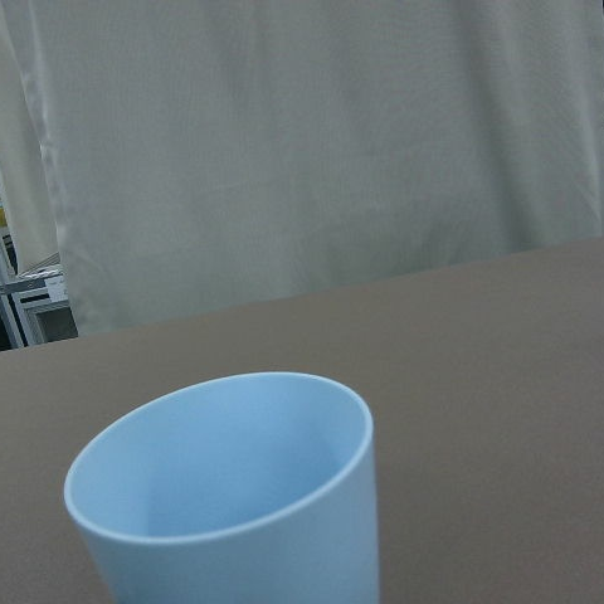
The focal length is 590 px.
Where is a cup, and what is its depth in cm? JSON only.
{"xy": [225, 493], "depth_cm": 19.0}
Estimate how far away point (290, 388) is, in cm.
17.6
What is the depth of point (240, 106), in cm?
107.0
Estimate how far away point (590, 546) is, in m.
0.20
